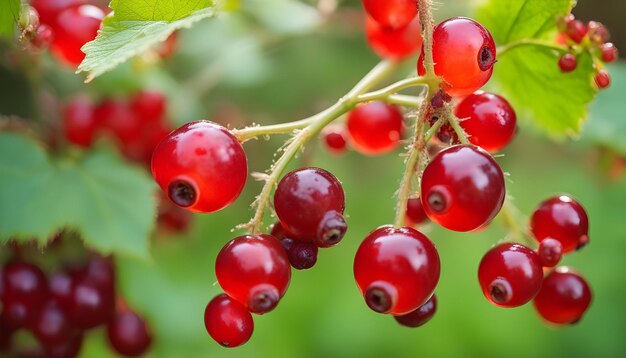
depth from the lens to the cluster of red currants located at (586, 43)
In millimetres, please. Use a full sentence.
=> The cluster of red currants located at (586, 43) is at a depth of 142 millimetres.
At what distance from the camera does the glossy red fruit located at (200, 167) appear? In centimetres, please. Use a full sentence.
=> The glossy red fruit located at (200, 167) sits 12.1 centimetres from the camera.
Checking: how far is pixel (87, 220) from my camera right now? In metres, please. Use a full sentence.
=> Pixel (87, 220) lies at roughly 0.178 metres from the camera.
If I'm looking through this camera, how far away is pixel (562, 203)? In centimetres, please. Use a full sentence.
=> The z-distance from the camera to pixel (562, 203) is 14.0 centimetres.
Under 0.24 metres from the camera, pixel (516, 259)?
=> Yes.
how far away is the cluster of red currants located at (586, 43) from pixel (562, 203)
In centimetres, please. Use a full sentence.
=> Measured point to point, pixel (562, 203) and the cluster of red currants located at (586, 43) are 2.0 centimetres apart.
